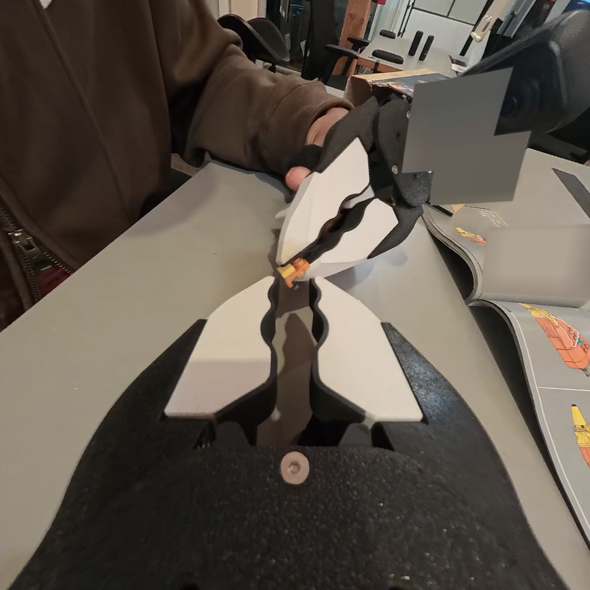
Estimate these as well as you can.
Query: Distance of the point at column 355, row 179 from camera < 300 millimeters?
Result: Yes
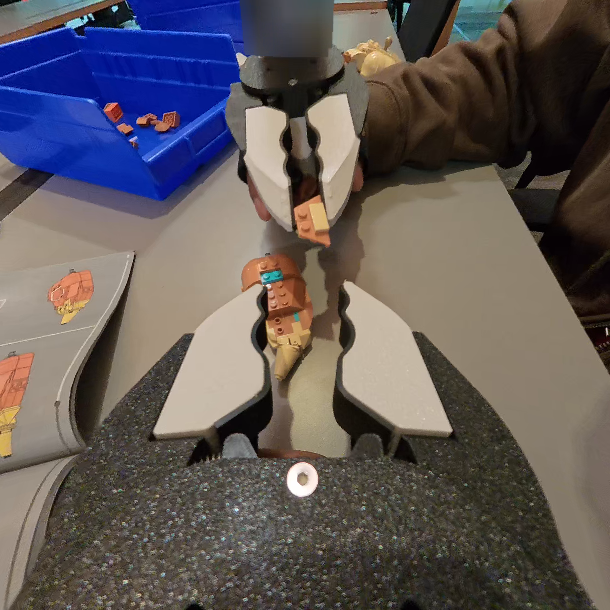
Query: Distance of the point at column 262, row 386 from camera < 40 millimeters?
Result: No
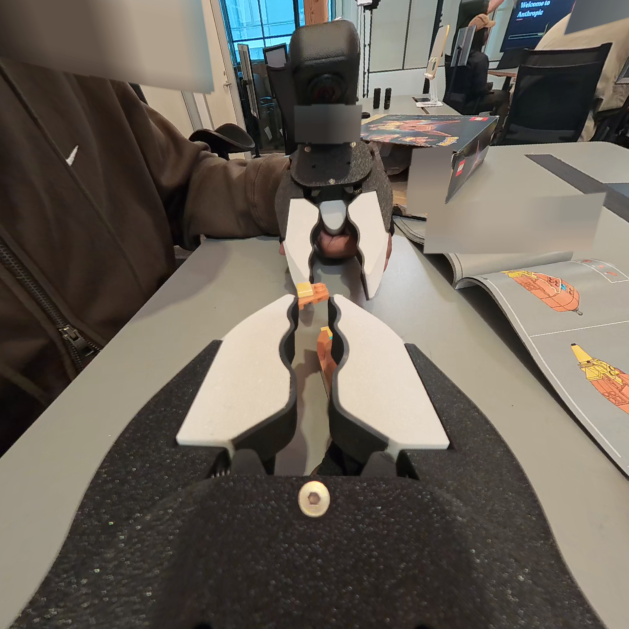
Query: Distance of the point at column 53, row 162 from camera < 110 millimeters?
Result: No
